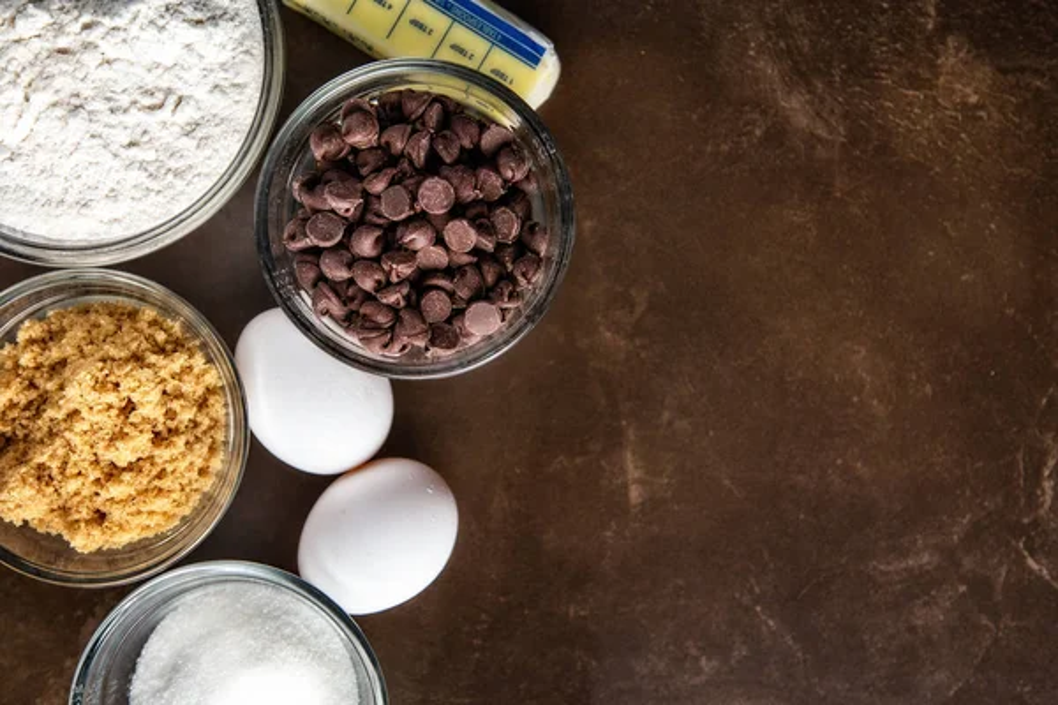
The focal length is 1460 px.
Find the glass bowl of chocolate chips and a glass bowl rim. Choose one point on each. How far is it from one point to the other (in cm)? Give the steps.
Glass bowl of chocolate chips: at (415, 219), depth ≈ 45.2 cm
Glass bowl rim: at (335, 97), depth ≈ 47.1 cm
Offset in the image plane ≈ 4.9 cm
Depth offset = 47.1 - 45.2 = 1.9 cm
Total distance = √(offset in the image plane² + depth offset²) = √(4.9² + 1.9²) = 5.3 cm
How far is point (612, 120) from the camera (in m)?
0.524
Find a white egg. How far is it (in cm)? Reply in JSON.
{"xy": [309, 399], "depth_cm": 47.9}
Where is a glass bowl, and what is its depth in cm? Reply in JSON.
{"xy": [300, 161], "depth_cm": 47.7}
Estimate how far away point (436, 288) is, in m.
0.456
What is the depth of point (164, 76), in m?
0.458
